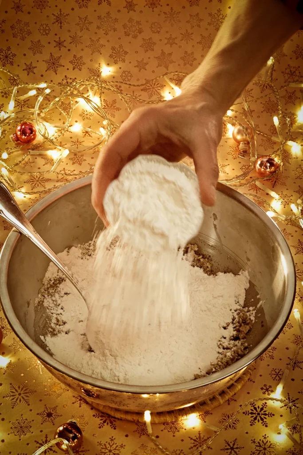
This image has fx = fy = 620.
estimated depth of pixel (189, 222): 61cm
pixel (281, 8) depth from viewpoint: 66cm
Euclidean the copper bauble seen at (69, 436)–the pile of flour seen at (154, 342): 12cm
depth to the copper bauble seen at (69, 436): 59cm
camera depth of the pile of flour seen at (154, 342): 61cm
Distance (pixel (189, 222), pixel (128, 246)): 6cm
